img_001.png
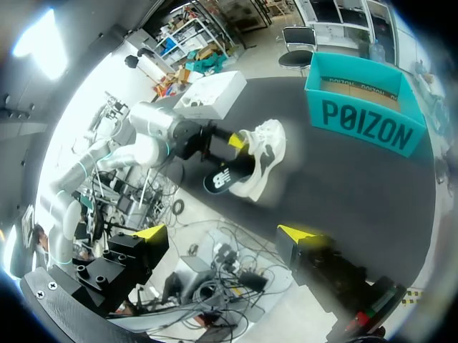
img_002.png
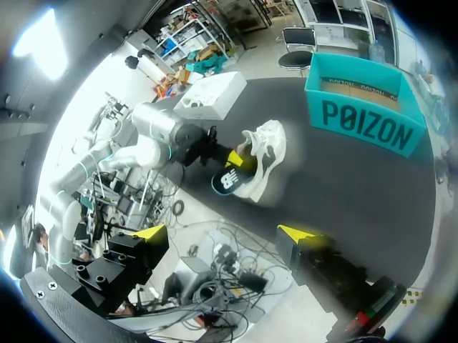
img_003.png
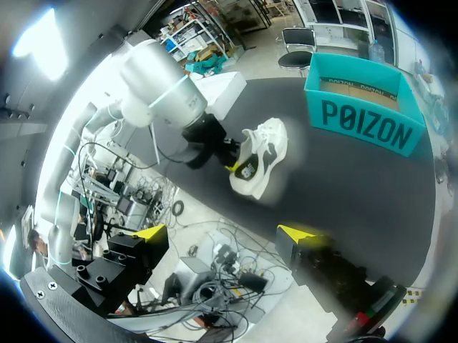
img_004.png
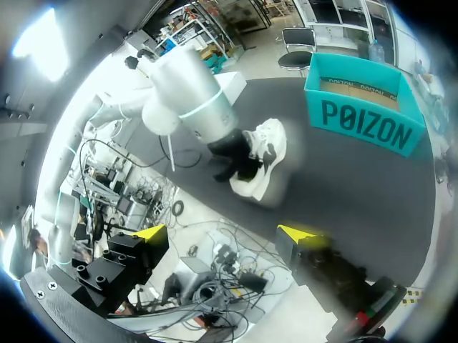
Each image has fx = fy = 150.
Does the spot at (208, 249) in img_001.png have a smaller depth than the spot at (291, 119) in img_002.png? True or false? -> false
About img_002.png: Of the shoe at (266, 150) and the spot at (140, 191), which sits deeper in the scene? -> spot at (140, 191)
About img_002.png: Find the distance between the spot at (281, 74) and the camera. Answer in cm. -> 181.7
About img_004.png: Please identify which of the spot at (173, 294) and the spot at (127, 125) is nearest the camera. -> spot at (173, 294)
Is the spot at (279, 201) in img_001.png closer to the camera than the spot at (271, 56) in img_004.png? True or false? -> true
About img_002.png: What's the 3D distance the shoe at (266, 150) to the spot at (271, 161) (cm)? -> 4.0
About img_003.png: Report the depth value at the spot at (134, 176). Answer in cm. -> 278.5
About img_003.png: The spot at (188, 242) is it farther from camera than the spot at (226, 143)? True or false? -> true
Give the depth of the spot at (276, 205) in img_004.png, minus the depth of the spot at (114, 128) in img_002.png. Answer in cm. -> -285.3
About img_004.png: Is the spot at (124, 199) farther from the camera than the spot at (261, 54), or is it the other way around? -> spot at (261, 54)
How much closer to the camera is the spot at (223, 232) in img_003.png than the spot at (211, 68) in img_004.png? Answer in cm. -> 164.5
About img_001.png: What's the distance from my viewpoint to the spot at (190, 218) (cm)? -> 155.8
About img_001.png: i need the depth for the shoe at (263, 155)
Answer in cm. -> 41.0
